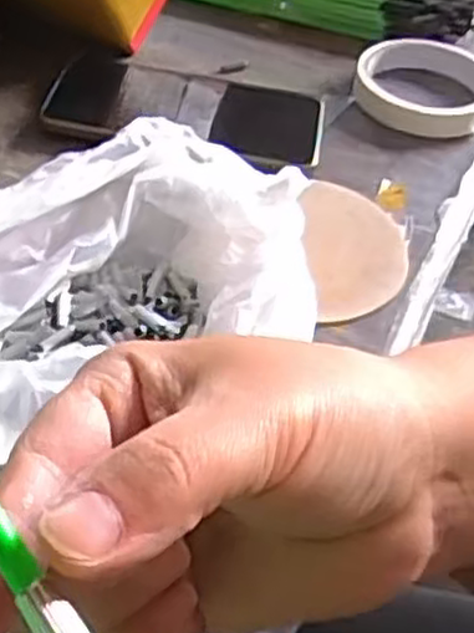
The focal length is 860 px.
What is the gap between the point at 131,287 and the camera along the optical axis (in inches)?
15.46

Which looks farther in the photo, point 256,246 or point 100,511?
point 256,246

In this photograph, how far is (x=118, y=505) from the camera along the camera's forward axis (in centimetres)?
15.1

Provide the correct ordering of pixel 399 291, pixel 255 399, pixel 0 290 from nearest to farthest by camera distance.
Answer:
1. pixel 255 399
2. pixel 0 290
3. pixel 399 291

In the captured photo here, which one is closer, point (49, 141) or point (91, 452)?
point (91, 452)

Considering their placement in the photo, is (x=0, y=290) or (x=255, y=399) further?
(x=0, y=290)

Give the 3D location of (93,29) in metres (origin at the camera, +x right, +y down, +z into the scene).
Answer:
(-0.094, -0.189, 0.549)

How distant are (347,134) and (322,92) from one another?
5.0cm

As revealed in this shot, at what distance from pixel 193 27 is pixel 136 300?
27.9 cm

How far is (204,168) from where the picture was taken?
0.42 m

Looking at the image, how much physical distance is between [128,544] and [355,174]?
0.37 m

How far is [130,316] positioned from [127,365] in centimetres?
17.2

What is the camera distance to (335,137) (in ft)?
1.68

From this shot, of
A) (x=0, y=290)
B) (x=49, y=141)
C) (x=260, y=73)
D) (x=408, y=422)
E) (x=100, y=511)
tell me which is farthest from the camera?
(x=260, y=73)

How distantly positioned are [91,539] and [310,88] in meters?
0.45

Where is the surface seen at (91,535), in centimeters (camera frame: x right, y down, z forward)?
(-2.5, 3.7, 14.7)

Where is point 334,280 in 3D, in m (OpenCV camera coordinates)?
(0.047, -0.018, 0.429)

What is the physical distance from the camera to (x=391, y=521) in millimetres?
205

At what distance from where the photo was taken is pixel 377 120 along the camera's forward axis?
53.2 cm

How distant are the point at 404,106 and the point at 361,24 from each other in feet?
0.36

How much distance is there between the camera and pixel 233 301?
366 millimetres

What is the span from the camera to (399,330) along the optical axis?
41.8 centimetres

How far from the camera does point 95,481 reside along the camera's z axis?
15.4cm
